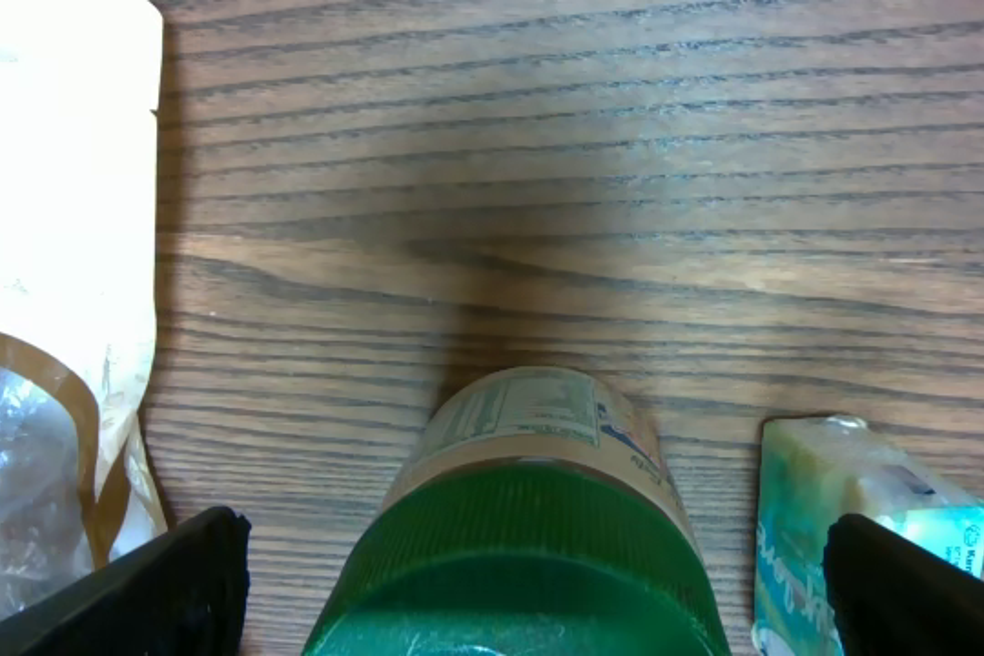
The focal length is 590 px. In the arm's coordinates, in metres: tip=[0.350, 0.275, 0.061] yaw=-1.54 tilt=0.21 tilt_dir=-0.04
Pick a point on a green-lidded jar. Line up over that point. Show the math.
Green-lidded jar: at (527, 554)
Going straight down, the gripper lands at: (551, 542)
Gap right in the picture ≈ -0.003 m
Gap up in the picture ≈ 0.008 m (measured parallel to the ground, though from here the point appears below the landing spot)
Picture right, in the arm's axes = (cos(yaw), sin(yaw)) = (cos(-1.54), sin(-1.54)) = (0.031, -1.000)
Picture up, in the arm's axes = (-sin(yaw), cos(yaw)) = (1.000, 0.031)
Move = gap right · picture right + gap up · picture up = -0.003 · (0.031, -1.000) + 0.008 · (1.000, 0.031) = (0.008, 0.003) m
Goal = tip + move = (0.350, 0.275) + (0.008, 0.003) = (0.358, 0.278) m
Length of the move = √(0.008² + 0.003²) = 0.009 m
Lined up before the move (within 0.02 m)? 0.009 < 0.02, so yes
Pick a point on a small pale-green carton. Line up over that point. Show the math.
Small pale-green carton: at (835, 472)
Going straight down, the gripper lands at: (551, 542)
Gap right in the picture ≈ 0.063 m
Gap up in the picture ≈ -0.004 m
Picture right, in the arm's axes = (cos(yaw), sin(yaw)) = (cos(-1.54), sin(-1.54)) = (0.031, -1.000)
Picture up, in the arm's axes = (-sin(yaw), cos(yaw)) = (1.000, 0.031)
Move = gap right · picture right + gap up · picture up = 0.063 · (0.031, -1.000) + (-0.004) · (1.000, 0.031) = (-0.002, -0.063) m
Goal = tip + move = (0.350, 0.275) + (-0.002, -0.063) = (0.348, 0.212) m
Length of the move = √((-0.002)² + (-0.063)²) = 0.063 m
Lined up before the move (within 0.02 m)? 0.063 ≥ 0.02, so no
